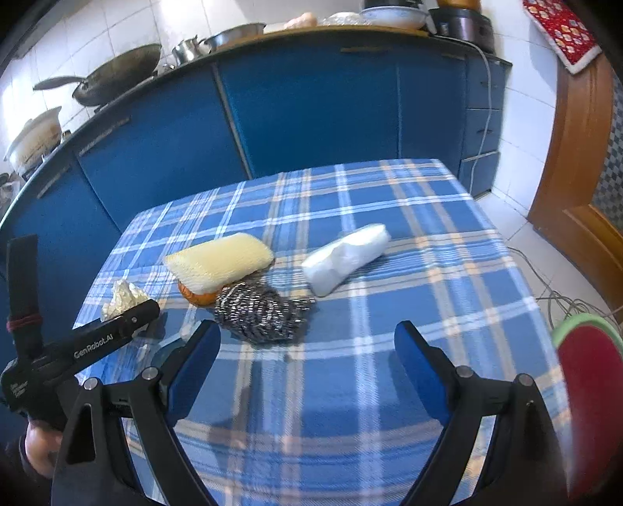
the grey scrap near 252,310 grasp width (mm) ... 41
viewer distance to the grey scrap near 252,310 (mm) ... 150
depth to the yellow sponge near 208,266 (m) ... 0.170
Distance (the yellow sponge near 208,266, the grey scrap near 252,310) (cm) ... 5.2
